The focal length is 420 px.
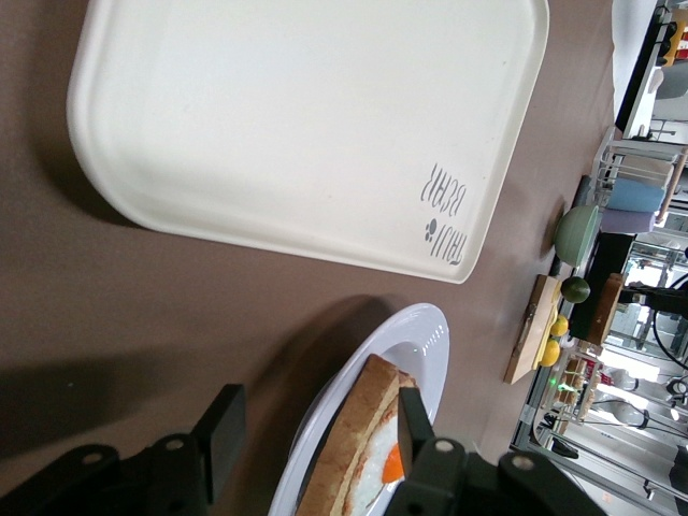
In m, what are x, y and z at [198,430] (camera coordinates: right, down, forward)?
(-0.044, 0.050, 0.123)

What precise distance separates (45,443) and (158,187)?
0.092 meters

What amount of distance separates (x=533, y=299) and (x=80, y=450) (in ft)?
2.857

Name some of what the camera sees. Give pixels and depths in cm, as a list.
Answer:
- pale plate (425, 338): 30.9 cm
- cream bear-printed tray (300, 119): 18.6 cm
- fried egg (372, 471): 25.9 cm

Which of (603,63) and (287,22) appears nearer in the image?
(287,22)

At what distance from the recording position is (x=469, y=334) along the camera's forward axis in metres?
0.533

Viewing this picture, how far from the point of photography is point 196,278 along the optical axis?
6.55 inches

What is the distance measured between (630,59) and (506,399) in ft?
2.990

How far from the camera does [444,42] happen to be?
0.269 meters

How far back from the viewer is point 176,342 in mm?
168

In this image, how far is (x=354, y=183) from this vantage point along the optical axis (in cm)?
23.2

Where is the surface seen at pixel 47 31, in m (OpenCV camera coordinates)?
(-0.077, -0.060, 0.107)

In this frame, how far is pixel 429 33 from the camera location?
25.1 cm

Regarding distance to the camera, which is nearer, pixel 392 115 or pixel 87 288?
pixel 87 288

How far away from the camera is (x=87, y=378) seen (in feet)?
0.464

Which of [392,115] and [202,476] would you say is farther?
[392,115]

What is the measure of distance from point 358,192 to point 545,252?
2.334 ft

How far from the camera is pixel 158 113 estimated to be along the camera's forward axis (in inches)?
5.26
